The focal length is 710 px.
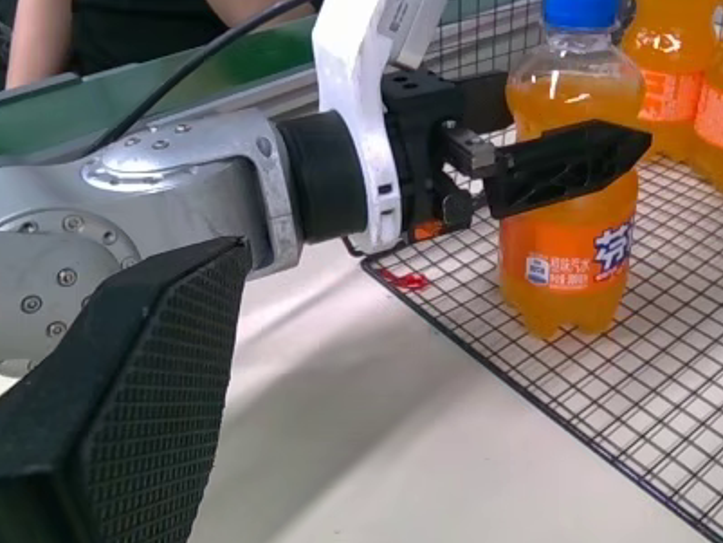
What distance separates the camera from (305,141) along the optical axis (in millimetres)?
244

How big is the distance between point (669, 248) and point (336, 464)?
0.223 metres

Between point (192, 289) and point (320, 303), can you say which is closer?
point (192, 289)

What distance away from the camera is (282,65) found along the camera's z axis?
1.524 ft

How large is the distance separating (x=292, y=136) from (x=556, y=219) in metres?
0.117

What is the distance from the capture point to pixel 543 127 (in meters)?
0.279

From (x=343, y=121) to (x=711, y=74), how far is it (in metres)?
0.264

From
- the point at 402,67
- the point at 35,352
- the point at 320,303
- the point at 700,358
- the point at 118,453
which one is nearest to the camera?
the point at 118,453

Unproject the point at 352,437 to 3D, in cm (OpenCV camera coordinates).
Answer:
(-0.3, 6.9, 30.2)

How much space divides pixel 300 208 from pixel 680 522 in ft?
0.587

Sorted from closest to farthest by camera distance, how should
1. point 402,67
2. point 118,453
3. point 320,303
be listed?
point 118,453
point 402,67
point 320,303

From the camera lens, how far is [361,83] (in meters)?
0.231

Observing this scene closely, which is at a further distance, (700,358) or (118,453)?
(700,358)

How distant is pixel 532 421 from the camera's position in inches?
11.80

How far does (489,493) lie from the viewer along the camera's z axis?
27.5 cm

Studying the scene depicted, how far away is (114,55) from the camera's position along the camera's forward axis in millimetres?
910

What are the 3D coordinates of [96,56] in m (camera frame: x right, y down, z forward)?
(-0.336, -0.275, 0.923)

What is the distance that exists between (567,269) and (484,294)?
7.0 centimetres

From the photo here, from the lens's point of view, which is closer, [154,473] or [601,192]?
[154,473]

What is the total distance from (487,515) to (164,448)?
216 millimetres

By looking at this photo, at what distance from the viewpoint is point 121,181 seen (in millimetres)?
219

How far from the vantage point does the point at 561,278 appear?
12.12 inches

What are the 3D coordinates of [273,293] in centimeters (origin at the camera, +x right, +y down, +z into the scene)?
(-4.5, 1.1, 38.4)
